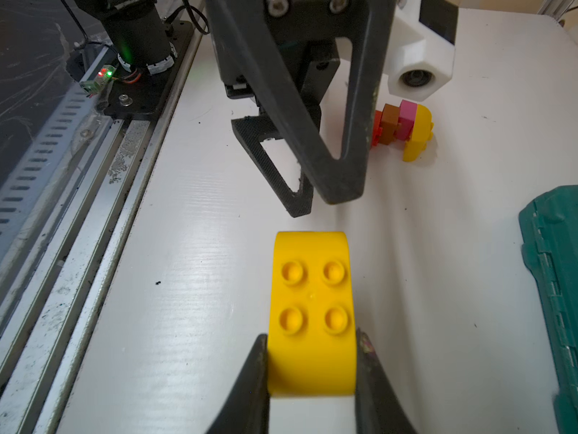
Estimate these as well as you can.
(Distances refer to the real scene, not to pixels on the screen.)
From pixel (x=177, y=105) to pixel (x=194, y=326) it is 25.3 cm.
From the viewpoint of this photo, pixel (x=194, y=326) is 20.9 cm away.
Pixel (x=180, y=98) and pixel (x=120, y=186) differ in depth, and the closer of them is pixel (x=120, y=186).
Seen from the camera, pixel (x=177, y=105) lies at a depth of 32.3 cm.
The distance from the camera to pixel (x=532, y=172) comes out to 27.2 cm.
